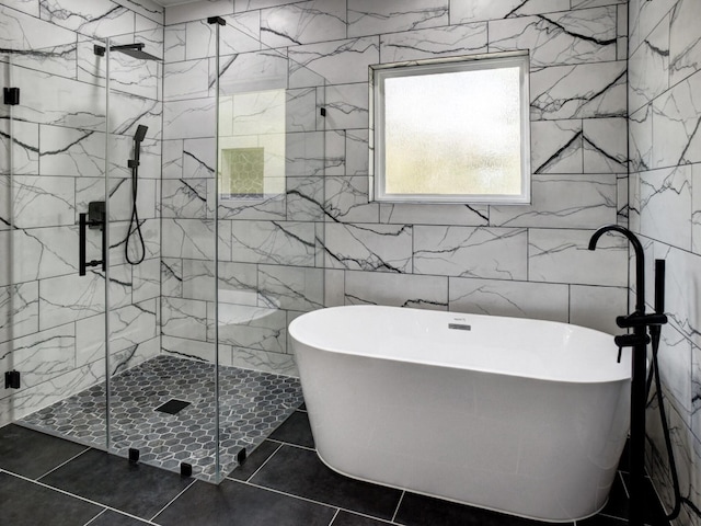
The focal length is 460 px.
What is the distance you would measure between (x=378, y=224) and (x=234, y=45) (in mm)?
1355

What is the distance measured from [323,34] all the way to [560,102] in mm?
1590

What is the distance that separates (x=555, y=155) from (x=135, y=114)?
2337 millimetres

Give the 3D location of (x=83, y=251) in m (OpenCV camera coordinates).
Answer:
(-1.41, -0.06, 2.42)

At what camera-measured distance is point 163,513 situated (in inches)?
73.9

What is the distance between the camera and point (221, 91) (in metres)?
2.10

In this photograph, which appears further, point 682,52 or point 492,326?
point 492,326

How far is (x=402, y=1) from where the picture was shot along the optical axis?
2.91 meters

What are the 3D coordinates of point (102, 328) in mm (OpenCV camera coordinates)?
(-1330, 349, 2457)

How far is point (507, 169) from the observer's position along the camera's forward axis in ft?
9.45

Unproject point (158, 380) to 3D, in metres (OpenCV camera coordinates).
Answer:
(-1.06, 0.65, 2.52)

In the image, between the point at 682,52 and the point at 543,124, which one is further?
the point at 543,124

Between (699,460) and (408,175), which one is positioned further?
(408,175)

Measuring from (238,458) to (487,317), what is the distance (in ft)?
5.09

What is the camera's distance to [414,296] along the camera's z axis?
2996mm

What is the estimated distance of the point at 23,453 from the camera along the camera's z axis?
2324 mm

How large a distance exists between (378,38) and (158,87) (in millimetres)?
1413

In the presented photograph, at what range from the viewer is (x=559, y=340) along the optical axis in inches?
97.9

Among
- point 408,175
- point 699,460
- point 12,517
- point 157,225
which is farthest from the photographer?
point 408,175

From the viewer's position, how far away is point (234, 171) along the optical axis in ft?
7.27

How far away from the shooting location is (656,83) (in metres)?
2.01

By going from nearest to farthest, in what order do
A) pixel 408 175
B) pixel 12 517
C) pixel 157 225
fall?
pixel 12 517
pixel 157 225
pixel 408 175

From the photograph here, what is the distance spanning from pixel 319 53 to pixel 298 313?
1768 millimetres
